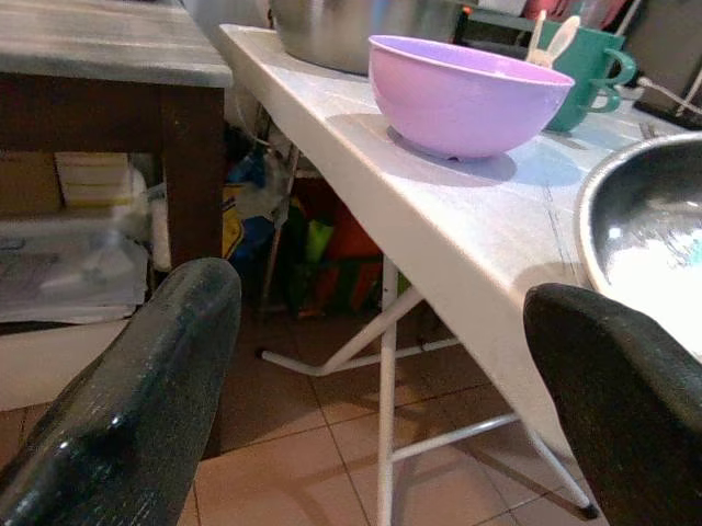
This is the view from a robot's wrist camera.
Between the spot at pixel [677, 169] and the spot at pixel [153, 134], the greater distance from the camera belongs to the spot at pixel [153, 134].
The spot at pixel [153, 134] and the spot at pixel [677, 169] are 43.5 cm apart.
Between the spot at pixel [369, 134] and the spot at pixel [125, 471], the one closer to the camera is the spot at pixel [125, 471].
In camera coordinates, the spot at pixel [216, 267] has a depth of 9.1 cm.
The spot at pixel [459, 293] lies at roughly 21.1 cm from the camera.
